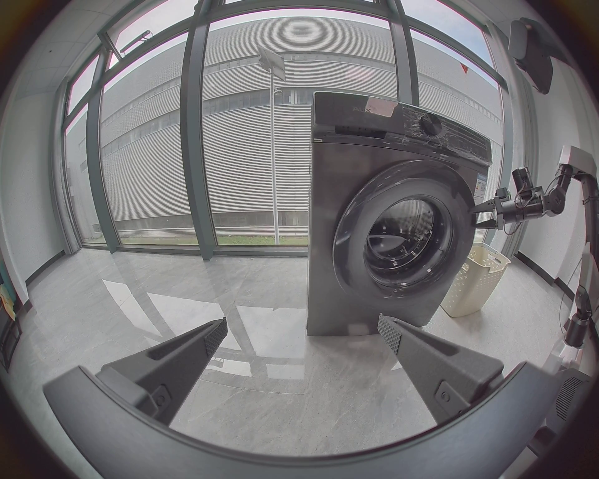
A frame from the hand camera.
**Compute the depth of the spot at pixel column 256, row 238 in camera coordinates. Use inches.**
51.0in

**Compute the depth of the spot at pixel column 278, row 165 in camera coordinates. Use inches.**
41.4in

**Compute the depth of the spot at pixel column 250, row 274 in camera coordinates. Use inches.**
41.1in

**Compute the depth of the spot at pixel column 161, row 145 in camera coordinates. Use inches.**
37.2in

**Compute the depth of the spot at pixel column 291, row 190 in camera coordinates. Use inches.**
44.3in

**Compute the depth of the spot at pixel column 212, row 214 in camera coordinates. Use inches.**
47.5in

